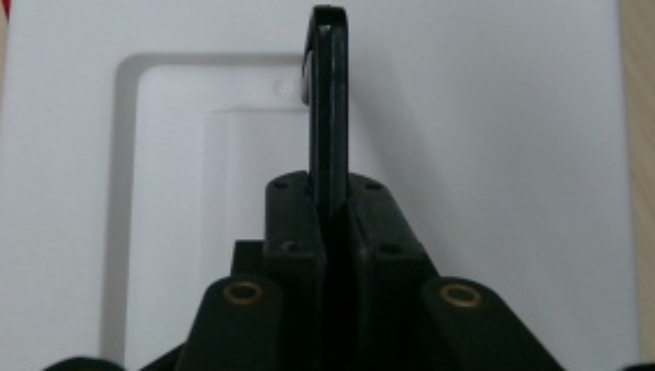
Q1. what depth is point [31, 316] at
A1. about 16.0 cm

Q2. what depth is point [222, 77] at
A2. about 17.7 cm

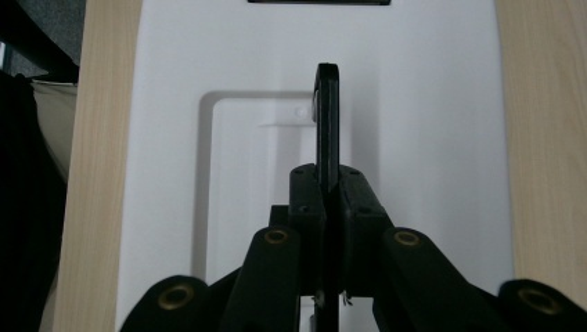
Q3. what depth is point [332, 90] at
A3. about 9.9 cm

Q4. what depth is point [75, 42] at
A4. about 104.2 cm

